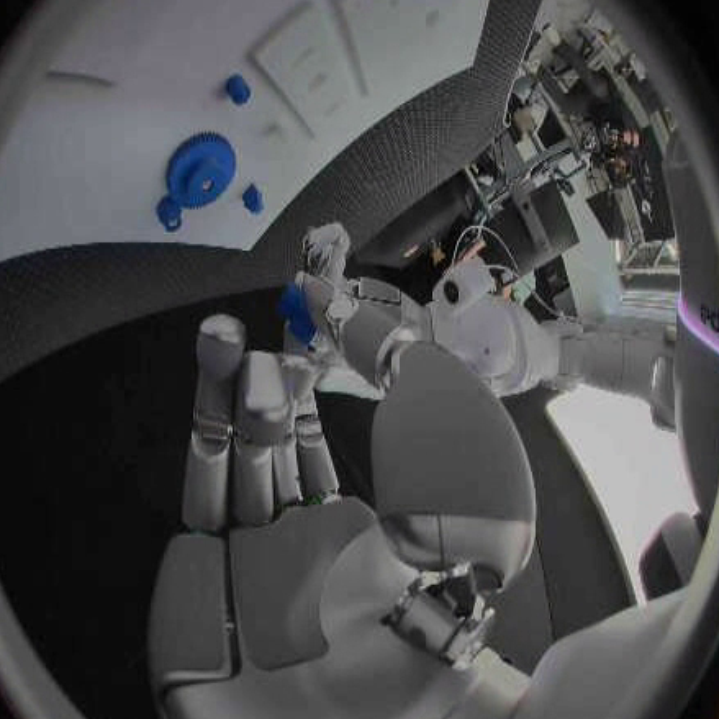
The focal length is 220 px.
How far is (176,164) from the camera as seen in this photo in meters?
0.10

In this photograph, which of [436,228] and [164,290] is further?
[436,228]

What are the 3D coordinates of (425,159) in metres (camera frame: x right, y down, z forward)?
(0.137, -0.323, 0.373)

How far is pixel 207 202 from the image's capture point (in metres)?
0.14

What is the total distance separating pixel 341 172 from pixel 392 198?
235 millimetres

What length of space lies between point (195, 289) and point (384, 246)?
1.14m

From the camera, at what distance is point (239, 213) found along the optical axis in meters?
0.22

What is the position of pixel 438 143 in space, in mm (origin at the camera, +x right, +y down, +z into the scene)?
(154, -328, 334)

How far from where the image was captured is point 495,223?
99.1 cm

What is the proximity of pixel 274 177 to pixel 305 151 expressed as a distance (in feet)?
0.14

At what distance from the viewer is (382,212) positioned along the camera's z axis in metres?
0.51

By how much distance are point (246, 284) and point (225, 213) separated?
0.20 metres

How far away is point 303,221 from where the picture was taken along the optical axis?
0.34m

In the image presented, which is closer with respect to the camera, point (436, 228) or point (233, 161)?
point (233, 161)

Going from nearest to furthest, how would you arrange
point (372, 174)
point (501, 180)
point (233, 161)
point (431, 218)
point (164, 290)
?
1. point (233, 161)
2. point (164, 290)
3. point (372, 174)
4. point (501, 180)
5. point (431, 218)

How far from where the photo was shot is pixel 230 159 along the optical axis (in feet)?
0.44

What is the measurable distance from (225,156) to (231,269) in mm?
208

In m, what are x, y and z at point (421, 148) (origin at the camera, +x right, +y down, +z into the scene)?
(0.118, -0.306, 0.327)

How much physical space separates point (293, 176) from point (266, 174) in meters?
0.04

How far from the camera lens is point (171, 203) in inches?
4.92

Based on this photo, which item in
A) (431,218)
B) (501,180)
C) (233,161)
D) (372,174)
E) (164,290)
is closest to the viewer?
(233,161)

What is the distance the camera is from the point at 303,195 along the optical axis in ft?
0.90

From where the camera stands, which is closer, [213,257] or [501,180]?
[213,257]
